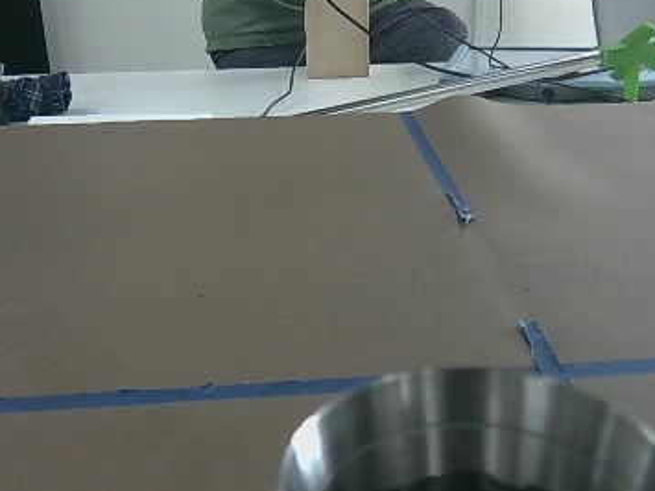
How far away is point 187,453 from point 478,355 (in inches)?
4.89

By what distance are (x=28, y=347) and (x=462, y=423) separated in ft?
0.93

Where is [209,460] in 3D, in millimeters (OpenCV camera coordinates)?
(-40, 73, 292)

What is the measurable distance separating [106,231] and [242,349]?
0.16 metres

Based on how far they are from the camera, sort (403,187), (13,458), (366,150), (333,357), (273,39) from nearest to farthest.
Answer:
(13,458)
(333,357)
(403,187)
(366,150)
(273,39)

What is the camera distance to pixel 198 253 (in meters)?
0.45

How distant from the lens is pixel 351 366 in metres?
0.34

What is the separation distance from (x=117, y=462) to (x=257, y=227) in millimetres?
209

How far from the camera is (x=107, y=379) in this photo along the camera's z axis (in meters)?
0.34

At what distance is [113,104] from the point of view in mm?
1158

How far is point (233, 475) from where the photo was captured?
284 mm

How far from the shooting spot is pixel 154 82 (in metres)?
1.29

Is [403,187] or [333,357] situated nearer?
[333,357]

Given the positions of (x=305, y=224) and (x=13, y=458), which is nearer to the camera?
(x=13, y=458)

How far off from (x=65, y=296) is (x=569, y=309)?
0.766 ft

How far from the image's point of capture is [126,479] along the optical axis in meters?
0.28

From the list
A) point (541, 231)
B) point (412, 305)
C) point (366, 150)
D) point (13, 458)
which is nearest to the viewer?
point (13, 458)

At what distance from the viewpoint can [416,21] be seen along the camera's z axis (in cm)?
148.3

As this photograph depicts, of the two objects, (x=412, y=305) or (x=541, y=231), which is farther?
(x=541, y=231)

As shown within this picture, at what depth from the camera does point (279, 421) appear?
311 mm

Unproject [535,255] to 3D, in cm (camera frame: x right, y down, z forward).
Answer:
(10.7, 0.5, 43.7)

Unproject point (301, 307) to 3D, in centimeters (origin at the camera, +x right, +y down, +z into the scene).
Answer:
(-1.2, 2.8, 39.2)
